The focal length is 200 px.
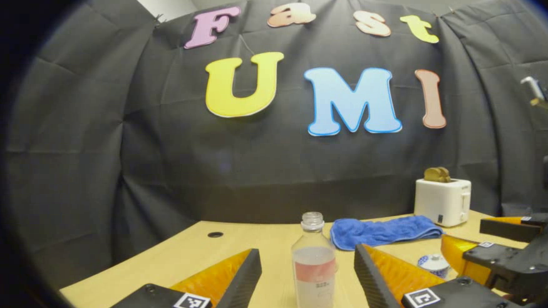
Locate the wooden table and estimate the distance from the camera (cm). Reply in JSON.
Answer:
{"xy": [250, 235], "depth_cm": 64.4}

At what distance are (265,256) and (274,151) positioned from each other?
1.395 ft

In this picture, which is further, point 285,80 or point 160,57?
point 160,57

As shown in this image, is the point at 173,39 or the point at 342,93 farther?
the point at 173,39

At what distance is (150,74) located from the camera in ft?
2.808

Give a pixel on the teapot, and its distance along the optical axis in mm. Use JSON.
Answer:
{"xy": [433, 263], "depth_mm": 204}

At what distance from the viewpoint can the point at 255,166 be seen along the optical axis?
2.476 ft

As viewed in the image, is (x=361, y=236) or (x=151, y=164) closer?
(x=361, y=236)

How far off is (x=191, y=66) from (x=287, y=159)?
68.3 centimetres

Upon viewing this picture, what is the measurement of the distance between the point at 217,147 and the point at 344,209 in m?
0.566

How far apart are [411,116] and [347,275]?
2.337 ft

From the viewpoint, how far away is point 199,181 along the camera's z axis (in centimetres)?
78.9

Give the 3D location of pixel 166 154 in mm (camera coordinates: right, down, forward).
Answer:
(-487, -1, 815)

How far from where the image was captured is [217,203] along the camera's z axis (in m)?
0.778

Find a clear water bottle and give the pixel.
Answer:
(314, 265)

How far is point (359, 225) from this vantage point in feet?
1.763

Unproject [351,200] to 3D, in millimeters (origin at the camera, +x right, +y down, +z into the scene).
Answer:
(290, 201, 700)

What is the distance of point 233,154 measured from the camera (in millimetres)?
768

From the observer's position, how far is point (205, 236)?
62.3 centimetres

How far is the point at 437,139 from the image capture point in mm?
644
